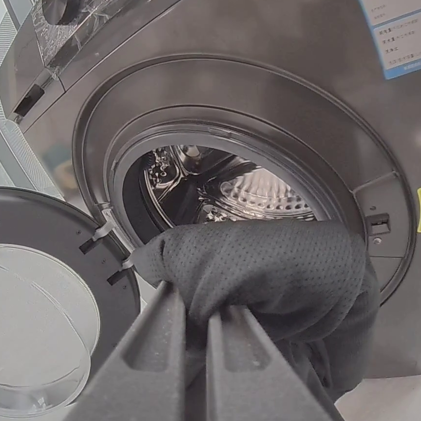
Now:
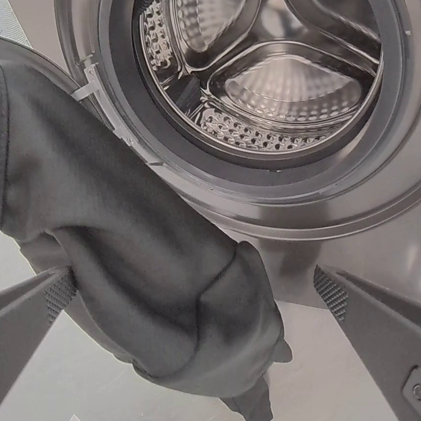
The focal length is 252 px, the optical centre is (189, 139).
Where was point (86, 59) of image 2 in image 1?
[103, 204]
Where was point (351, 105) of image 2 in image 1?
hidden
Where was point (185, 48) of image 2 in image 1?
[183, 157]
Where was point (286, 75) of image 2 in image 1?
[271, 180]
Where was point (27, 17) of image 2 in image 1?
[47, 162]
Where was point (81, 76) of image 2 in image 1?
[100, 216]
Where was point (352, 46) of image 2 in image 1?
hidden
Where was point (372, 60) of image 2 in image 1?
hidden
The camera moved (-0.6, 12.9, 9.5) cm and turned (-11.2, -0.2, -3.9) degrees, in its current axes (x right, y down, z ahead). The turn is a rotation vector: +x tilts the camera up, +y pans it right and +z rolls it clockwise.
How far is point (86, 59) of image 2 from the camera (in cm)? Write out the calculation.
Match in image 1: (103, 204)
Lens distortion: too large to triangulate
Depth ~ 32.4 cm
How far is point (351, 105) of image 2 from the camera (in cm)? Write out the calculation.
Match in image 1: hidden, so can't triangulate
Depth ~ 44.7 cm
